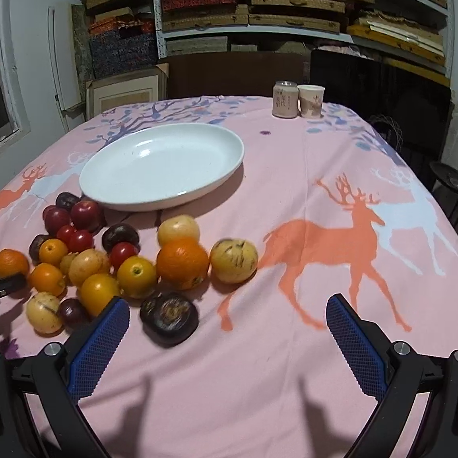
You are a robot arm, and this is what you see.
[request] Going by the picture alone, is the white plate at (156, 168) up or down from the orange at (182, 259)? One word. Return JSON.
[reply] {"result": "up"}
[request] Seen from the wrist camera, is moving the dark wrinkled fruit at (34, 249) toward the white plate at (156, 168) a move to the right or to the left? Return JSON.
[reply] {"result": "right"}
[request] In camera depth, does carrying the white plate at (156, 168) to the orange at (182, 259) take it farther from the lens or closer to the lens? Return JSON.
[reply] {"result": "closer"}
[request] Is the dark wrinkled fruit at (34, 249) sitting left or right of the orange at (182, 259) in the photo? Return JSON.
[reply] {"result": "left"}
[request] Does the orange at (182, 259) have a width above 20 mm? Return JSON.
[reply] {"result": true}
[request] To get the dark wrinkled fruit at (34, 249) onto the white plate at (156, 168), is the required image direction down or up? Return JSON.
[reply] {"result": "up"}
[request] If the dark wrinkled fruit at (34, 249) were pushed to the white plate at (156, 168), would it move closer to the viewer or farther from the viewer? Return JSON.
[reply] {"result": "farther"}
